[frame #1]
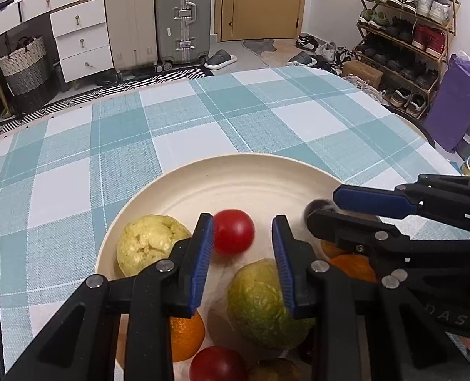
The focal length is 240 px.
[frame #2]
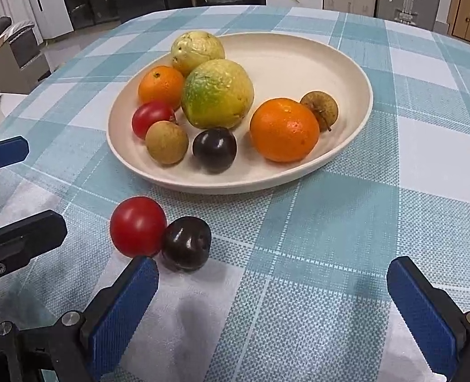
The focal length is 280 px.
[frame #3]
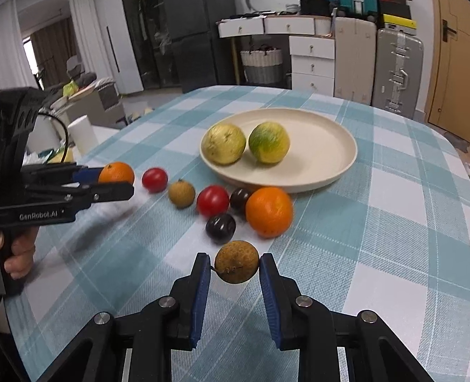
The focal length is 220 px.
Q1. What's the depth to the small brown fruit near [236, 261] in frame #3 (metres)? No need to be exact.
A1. I'd estimate 0.11 meters.

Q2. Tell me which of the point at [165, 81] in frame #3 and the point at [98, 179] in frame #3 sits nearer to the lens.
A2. It's the point at [98, 179] in frame #3.

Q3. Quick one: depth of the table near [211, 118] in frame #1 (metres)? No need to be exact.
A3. About 0.30 meters from the camera.

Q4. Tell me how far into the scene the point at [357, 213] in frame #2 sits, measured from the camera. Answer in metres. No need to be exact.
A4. Looks like 0.15 meters.

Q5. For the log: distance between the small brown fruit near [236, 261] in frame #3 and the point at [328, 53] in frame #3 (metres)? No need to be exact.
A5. Around 1.83 meters.

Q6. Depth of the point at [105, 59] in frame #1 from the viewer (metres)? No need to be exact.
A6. It's about 1.23 meters away.

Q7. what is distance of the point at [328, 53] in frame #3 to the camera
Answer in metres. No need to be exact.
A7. 1.35 meters.

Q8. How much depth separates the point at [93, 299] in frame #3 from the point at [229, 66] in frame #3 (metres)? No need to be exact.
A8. The point at [229, 66] in frame #3 sits 1.80 meters further back.

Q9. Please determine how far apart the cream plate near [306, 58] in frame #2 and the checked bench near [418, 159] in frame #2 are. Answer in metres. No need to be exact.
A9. Straight line: 0.15 meters.

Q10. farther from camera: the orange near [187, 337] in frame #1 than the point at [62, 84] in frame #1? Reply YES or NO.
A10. NO

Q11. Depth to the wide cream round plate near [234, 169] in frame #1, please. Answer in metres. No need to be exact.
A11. Its depth is about 0.20 meters.

